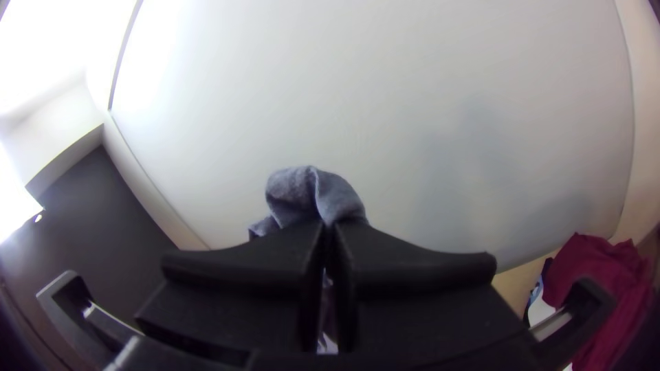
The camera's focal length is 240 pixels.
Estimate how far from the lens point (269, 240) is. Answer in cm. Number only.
6

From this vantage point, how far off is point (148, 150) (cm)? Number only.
86

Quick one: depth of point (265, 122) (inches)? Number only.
22

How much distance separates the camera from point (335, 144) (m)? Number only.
0.53

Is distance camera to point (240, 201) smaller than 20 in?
no

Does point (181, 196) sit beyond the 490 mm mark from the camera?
yes

